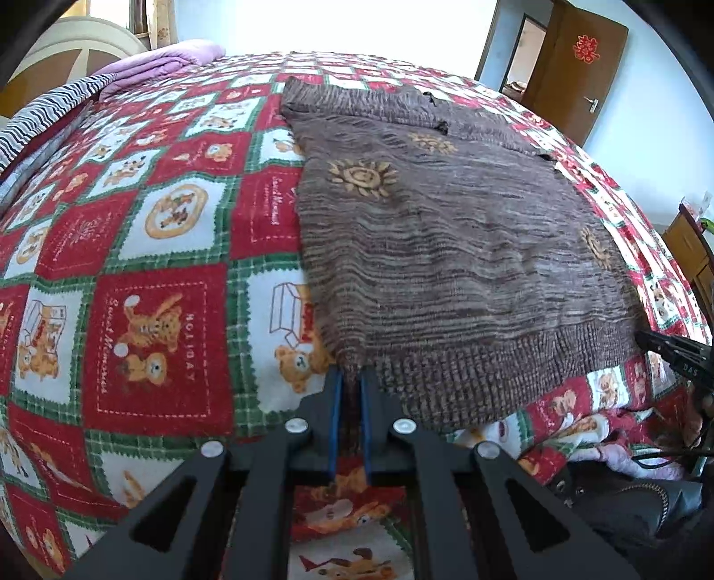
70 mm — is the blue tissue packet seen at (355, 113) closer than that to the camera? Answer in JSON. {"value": null}
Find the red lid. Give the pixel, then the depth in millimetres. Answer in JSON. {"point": null, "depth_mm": null}
